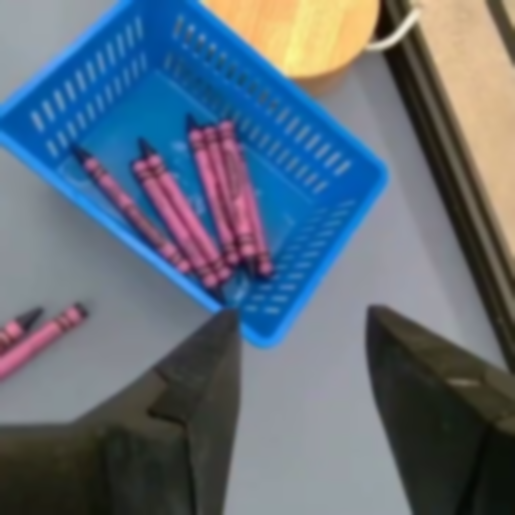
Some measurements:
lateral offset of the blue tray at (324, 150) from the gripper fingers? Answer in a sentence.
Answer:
The side-to-side move that centers the gripper on the blue tray at (324, 150) is 25 millimetres right.
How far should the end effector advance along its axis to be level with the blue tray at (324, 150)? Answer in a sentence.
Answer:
The axial distance from the jaws to the blue tray at (324, 150) is 156 millimetres.
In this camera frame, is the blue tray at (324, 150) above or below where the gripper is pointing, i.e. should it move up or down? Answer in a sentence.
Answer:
Per the wrist feed, pointing the jaws at the blue tray at (324, 150) needs a move up.
